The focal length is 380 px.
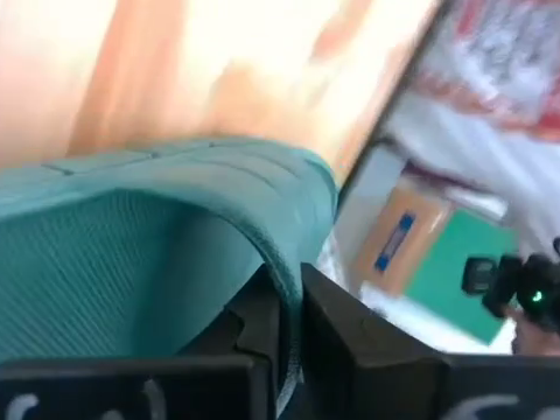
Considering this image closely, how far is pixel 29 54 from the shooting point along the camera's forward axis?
106mm

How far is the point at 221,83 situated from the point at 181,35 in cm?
3.0

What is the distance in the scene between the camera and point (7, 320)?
121 millimetres

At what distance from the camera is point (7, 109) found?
4.26 inches

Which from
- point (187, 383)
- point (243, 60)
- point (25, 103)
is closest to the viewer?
point (187, 383)

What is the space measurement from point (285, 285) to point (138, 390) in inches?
2.06

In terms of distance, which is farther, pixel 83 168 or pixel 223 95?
pixel 223 95

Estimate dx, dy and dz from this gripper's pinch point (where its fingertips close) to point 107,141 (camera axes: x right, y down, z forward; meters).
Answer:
(-0.067, -0.046, 0.029)

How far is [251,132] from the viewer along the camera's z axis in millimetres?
199

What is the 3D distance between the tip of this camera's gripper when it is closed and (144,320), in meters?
0.07

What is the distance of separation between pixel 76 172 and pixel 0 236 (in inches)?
1.20

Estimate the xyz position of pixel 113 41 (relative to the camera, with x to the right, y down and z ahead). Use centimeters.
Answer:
(-5.7, -5.7, 12.4)

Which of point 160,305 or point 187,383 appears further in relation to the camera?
point 160,305

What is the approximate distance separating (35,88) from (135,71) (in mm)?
35

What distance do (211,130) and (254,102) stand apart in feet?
0.10

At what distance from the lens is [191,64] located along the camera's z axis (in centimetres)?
15.2

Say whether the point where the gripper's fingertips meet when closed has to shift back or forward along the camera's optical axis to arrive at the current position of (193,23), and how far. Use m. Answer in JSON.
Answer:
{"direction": "forward", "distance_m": 0.034}

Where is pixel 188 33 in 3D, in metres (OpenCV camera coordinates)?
(-0.036, -0.068, 0.144)

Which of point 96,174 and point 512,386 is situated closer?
point 512,386

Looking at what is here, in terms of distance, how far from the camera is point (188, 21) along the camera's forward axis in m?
0.14

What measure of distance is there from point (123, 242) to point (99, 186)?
26mm

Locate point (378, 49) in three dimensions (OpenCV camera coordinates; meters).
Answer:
(0.065, -0.107, 0.258)

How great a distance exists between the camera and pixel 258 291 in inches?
3.34

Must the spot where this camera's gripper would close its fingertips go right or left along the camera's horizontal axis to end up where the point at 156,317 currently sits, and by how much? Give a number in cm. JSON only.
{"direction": "left", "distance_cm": 5.1}

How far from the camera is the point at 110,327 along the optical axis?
0.14 meters

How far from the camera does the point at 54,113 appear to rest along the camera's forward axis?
0.392 feet

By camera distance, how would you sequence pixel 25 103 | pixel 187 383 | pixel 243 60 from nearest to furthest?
pixel 187 383 → pixel 25 103 → pixel 243 60
